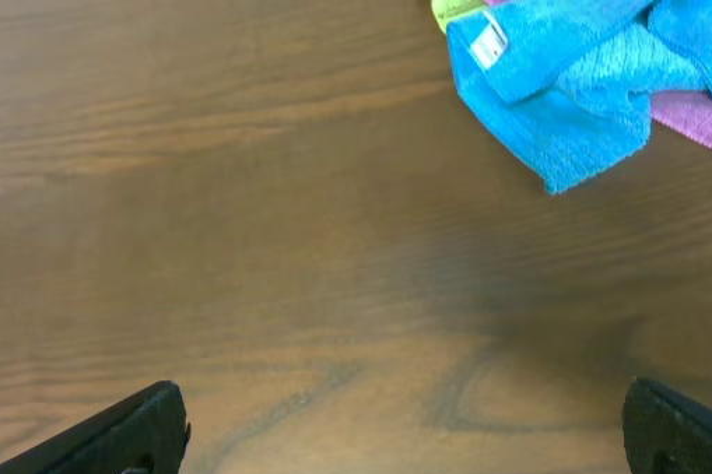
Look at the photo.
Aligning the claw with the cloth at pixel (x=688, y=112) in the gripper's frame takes 182 mm right and 32 mm up.
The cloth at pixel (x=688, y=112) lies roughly 290 mm from the fingertips.
